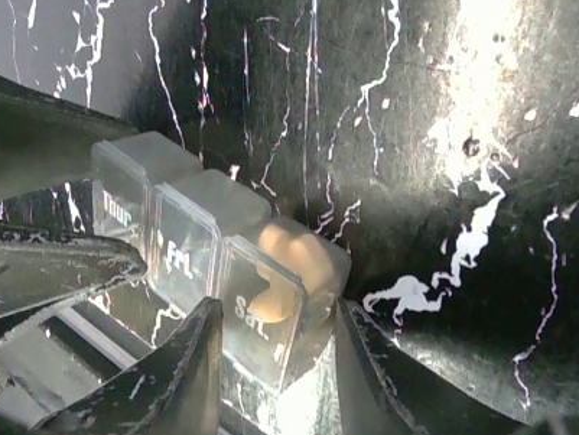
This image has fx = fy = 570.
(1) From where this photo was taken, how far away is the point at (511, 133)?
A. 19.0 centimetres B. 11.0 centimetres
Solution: B.
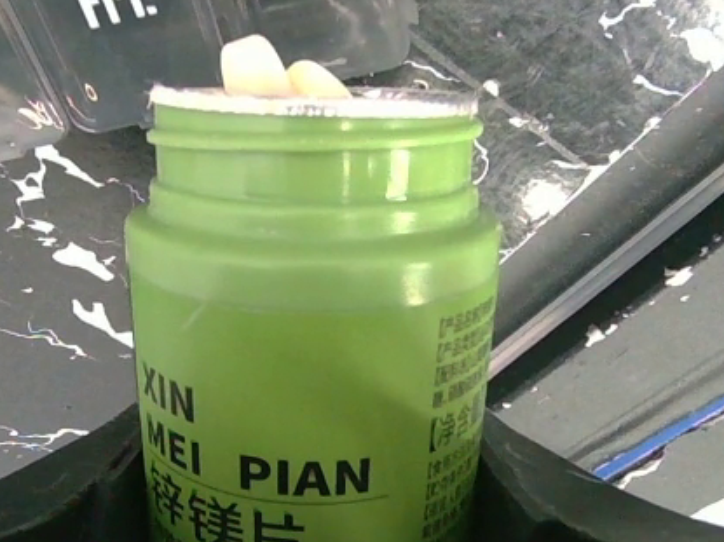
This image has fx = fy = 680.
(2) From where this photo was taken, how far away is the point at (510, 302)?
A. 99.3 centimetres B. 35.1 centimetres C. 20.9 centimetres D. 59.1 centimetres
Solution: C.
